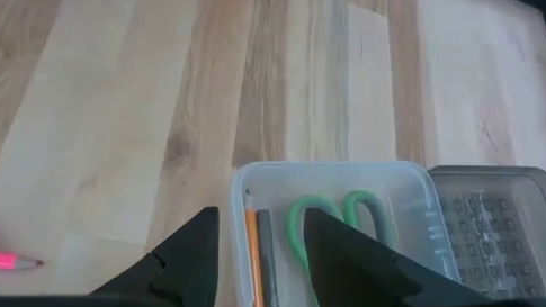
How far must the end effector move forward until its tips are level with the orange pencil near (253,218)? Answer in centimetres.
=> 10.1 centimetres
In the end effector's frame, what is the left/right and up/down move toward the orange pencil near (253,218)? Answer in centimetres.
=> right 0.4 centimetres, then down 5.6 centimetres
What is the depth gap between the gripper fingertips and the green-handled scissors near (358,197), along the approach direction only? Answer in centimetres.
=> 12.2 centimetres
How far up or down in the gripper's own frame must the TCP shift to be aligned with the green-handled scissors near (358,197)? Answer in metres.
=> down 0.052 metres
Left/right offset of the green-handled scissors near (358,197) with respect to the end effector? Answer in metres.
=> right 0.074 metres
